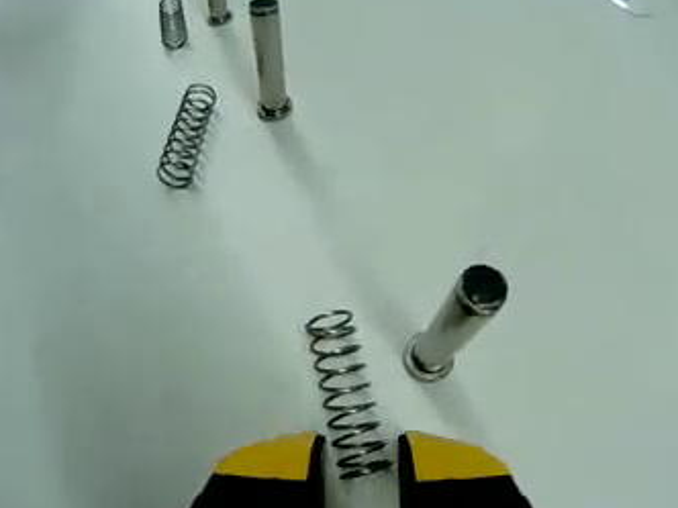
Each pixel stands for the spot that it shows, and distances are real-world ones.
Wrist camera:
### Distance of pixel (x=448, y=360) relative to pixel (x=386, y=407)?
0.026 m.

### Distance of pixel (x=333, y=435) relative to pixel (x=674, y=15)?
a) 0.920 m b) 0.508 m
b)

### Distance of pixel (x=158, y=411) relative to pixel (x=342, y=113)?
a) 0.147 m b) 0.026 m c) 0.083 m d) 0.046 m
a)

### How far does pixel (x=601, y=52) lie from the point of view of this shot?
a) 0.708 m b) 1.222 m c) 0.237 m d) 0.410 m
c)

